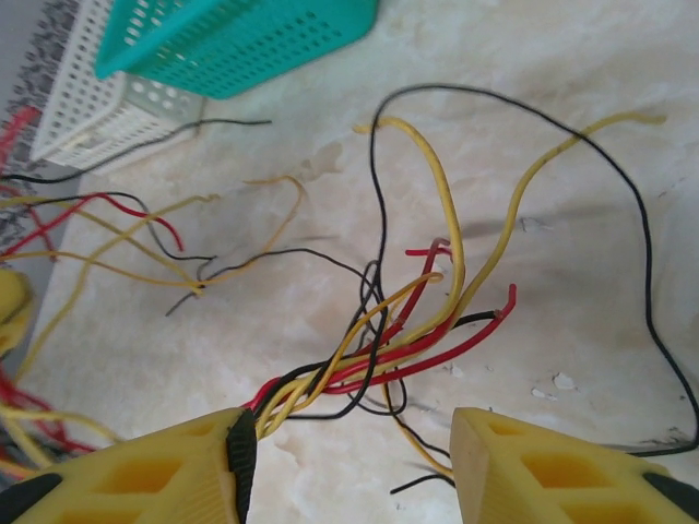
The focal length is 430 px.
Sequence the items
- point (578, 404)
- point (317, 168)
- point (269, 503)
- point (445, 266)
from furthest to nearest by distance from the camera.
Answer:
point (317, 168) > point (269, 503) > point (445, 266) > point (578, 404)

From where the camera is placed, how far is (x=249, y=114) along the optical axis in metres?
0.39

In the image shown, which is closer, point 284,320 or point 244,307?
point 284,320

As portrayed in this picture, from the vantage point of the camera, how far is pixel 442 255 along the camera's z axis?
8.94 inches

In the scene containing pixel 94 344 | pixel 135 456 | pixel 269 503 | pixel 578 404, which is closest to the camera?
pixel 135 456

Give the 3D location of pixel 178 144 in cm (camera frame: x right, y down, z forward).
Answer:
(-18.6, -13.3, 46.6)

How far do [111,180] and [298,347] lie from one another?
1.442 ft

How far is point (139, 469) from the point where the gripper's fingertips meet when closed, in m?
0.04

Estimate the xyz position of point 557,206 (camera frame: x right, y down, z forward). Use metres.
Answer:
(0.096, -0.028, 0.197)

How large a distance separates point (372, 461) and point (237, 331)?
0.14 metres

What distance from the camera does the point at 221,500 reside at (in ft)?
0.24

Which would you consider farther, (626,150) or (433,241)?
(433,241)

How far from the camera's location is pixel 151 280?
419 millimetres

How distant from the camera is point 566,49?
0.705ft

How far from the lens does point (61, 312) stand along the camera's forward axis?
545mm

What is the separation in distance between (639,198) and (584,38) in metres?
0.09

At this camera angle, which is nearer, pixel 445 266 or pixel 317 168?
pixel 445 266

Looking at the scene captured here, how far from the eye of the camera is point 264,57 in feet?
1.09

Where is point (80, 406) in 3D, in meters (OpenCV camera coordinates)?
(-0.280, 0.146, 0.442)

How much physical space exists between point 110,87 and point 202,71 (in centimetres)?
33.8

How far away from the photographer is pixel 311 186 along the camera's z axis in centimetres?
30.9

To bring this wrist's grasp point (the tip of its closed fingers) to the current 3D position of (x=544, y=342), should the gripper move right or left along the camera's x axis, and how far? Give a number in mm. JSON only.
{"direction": "right", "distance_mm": 83}

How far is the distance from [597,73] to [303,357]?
0.22 m

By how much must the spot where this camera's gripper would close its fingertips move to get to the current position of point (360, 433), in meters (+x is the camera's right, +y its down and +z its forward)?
(0.005, 0.054, 0.135)

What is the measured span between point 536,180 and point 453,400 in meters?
0.11

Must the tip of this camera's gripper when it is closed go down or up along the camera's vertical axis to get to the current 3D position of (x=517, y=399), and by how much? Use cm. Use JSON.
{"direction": "down", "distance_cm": 2.2}

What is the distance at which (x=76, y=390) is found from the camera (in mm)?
458
